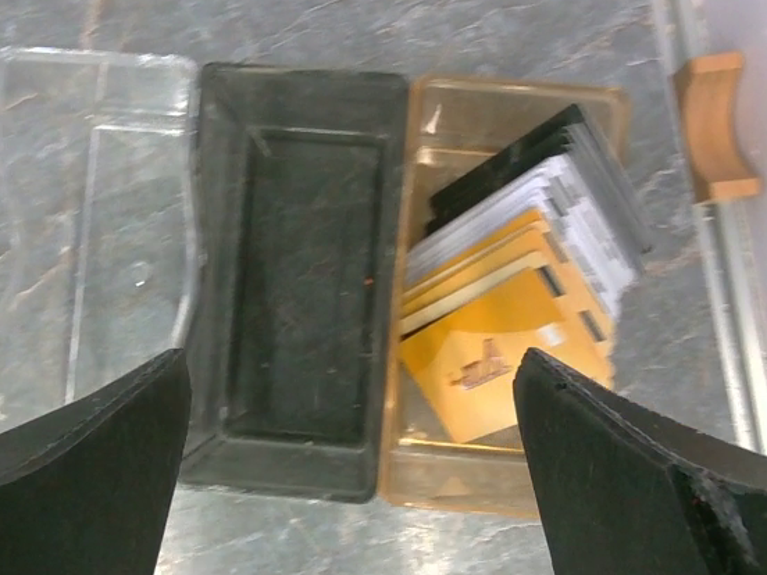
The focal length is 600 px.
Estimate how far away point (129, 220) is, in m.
0.291
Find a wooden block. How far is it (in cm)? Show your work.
Location: (706, 75)
Opposite edges: (706, 55), (727, 198)
Size in the image = sqrt((727 - 706)^2 + (198 - 55)^2) = 145 px
Real size ≈ 7.5 cm
Distance from the camera = focal length * real size / size in the image = 600 * 7.5 / 145 = 31.0 cm
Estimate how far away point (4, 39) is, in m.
0.296
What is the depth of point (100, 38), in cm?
29.5
